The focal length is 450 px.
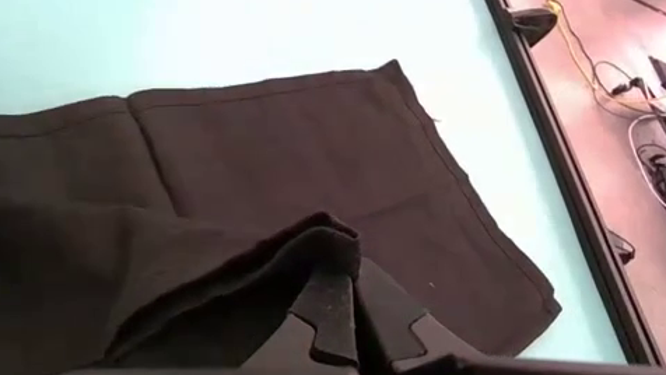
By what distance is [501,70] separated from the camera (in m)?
0.524

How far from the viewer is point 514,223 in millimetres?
399

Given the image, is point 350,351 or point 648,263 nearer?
point 350,351

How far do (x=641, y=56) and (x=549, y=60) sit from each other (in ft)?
3.774

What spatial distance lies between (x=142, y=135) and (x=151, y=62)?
0.180 feet

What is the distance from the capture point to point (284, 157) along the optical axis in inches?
12.09

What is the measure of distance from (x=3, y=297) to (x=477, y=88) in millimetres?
439

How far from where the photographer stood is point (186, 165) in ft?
0.869

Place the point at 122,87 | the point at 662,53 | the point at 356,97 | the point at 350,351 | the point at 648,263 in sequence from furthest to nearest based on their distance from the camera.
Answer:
1. the point at 662,53
2. the point at 648,263
3. the point at 356,97
4. the point at 122,87
5. the point at 350,351

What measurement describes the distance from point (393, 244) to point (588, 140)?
2702mm

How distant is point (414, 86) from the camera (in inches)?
16.71

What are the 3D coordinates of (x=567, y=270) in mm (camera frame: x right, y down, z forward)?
(200, 72, 405)

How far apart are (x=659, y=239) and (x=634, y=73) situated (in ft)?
4.737

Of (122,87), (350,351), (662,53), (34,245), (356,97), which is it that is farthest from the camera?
(662,53)

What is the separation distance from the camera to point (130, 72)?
0.902ft

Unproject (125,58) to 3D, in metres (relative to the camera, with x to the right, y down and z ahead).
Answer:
(-0.132, -0.082, 0.278)

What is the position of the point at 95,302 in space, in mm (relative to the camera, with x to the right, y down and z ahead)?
(-107, 52, 195)

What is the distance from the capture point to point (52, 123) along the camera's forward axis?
23.4 centimetres

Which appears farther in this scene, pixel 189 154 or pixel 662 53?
pixel 662 53

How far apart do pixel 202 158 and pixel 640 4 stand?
15.763 ft

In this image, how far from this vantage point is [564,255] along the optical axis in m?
0.415

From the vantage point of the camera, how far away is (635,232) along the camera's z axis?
7.831 ft

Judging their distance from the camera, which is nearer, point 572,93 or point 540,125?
point 540,125
